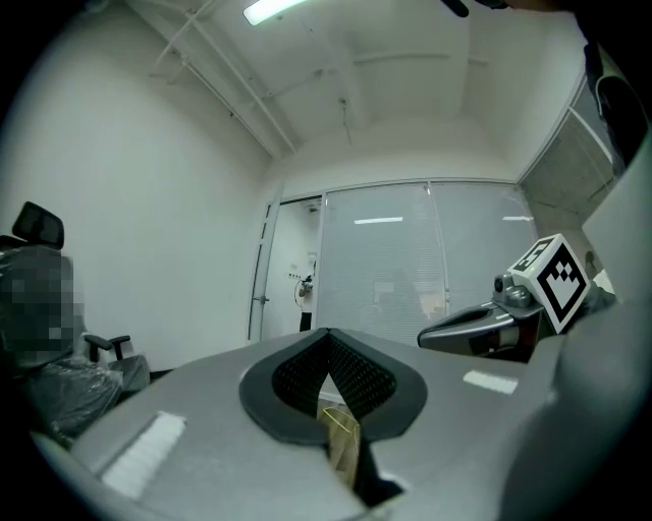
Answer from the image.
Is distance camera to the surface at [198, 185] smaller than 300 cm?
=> yes
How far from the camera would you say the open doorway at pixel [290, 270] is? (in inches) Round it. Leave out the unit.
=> 69
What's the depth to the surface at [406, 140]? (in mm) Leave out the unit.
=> 1554
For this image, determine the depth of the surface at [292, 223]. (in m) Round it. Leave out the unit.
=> 1.90
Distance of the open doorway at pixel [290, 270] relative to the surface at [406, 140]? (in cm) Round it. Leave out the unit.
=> 219
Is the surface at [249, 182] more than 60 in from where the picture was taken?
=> yes
